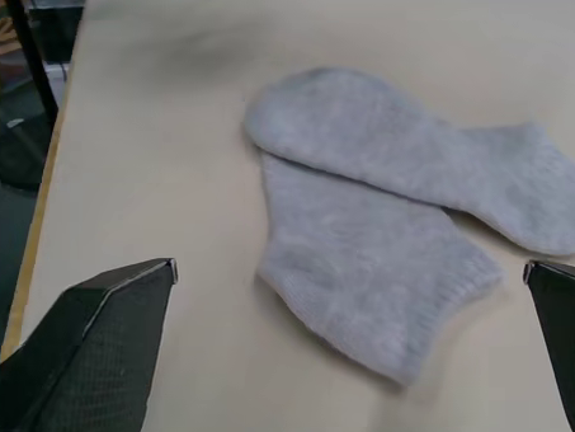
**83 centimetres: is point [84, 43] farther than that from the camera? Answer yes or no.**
no

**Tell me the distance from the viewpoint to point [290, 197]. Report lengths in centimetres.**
22.5 centimetres

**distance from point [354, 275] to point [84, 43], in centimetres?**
27.2 centimetres

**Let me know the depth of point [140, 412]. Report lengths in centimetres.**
8.4 centimetres

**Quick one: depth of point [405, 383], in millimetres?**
152 millimetres

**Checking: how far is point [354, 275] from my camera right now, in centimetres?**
18.7 centimetres

